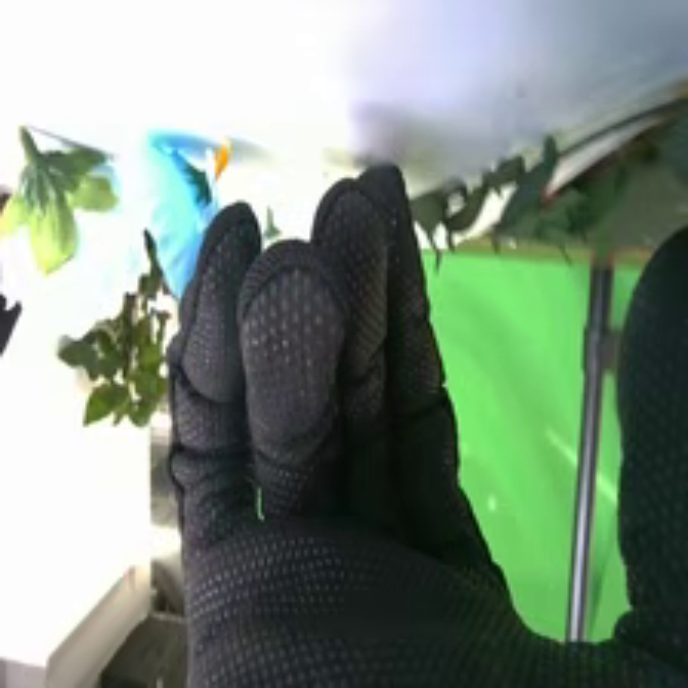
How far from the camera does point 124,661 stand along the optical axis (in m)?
2.697

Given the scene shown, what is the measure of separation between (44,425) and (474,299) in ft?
8.832

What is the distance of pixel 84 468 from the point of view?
2.558m

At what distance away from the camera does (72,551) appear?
8.104 ft

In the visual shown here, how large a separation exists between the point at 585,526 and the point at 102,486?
3262 mm

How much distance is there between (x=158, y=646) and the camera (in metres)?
2.783

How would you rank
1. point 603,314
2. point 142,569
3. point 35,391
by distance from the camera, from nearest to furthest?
point 603,314, point 35,391, point 142,569

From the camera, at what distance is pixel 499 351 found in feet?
3.628

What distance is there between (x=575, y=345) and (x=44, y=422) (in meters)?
2.979

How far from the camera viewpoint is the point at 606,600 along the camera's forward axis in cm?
113.3

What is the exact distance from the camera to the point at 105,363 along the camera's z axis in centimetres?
248.9

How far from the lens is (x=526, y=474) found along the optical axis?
3.728 feet

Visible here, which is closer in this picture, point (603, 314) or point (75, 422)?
point (603, 314)

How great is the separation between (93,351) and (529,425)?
275.1 centimetres

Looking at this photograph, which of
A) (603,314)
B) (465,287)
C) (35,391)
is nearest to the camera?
(603,314)

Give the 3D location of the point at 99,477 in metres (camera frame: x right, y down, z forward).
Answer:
(-1.948, 0.604, 2.708)

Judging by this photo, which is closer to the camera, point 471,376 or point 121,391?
point 471,376

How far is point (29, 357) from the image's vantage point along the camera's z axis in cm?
216.1

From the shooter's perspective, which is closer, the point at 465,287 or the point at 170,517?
the point at 465,287

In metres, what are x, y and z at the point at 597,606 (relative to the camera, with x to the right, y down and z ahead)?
(0.827, 0.493, 1.135)

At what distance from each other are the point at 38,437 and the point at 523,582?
2805mm

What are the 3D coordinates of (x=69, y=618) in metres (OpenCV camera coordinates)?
(-1.988, 1.117, 2.459)

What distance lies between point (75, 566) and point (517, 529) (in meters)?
2.941
